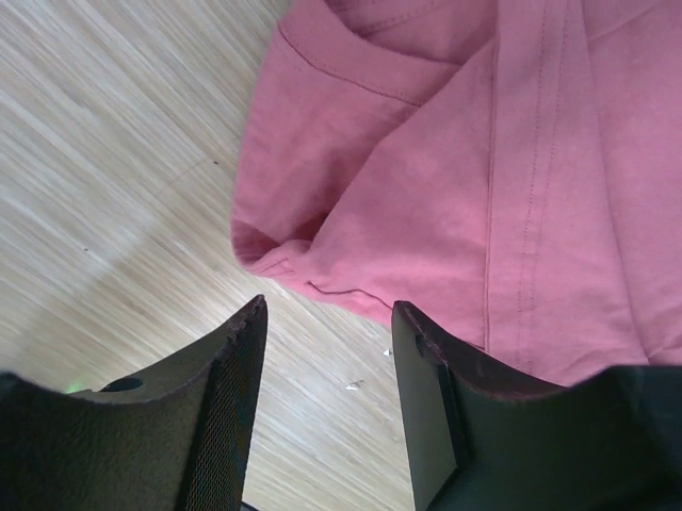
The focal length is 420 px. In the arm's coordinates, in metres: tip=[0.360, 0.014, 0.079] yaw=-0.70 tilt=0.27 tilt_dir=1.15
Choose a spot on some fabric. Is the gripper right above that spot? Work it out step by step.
Fabric: pixel (467, 160)
Where the gripper would land: (341, 237)
Gap right in the image ~ 0.052 m
Gap up in the image ~ 0.032 m
Image right, in the arm's axes = (cos(yaw), sin(yaw)) = (cos(-0.70), sin(-0.70)) = (0.765, -0.644)
Image up, in the arm's axes = (-sin(yaw), cos(yaw)) = (0.644, 0.765)
Move = gap right * image right + gap up * image up = 0.052 * (0.765, -0.644) + 0.032 * (0.644, 0.765) = (0.060, -0.009) m
New position = tip + move = (0.360, 0.014) + (0.060, -0.009) = (0.420, 0.005) m
Distance to move = sqrt(0.060**2 + (-0.009)**2) = 0.061 m
Lined up (within 0.02 m)? 0.061 >= 0.02, so no
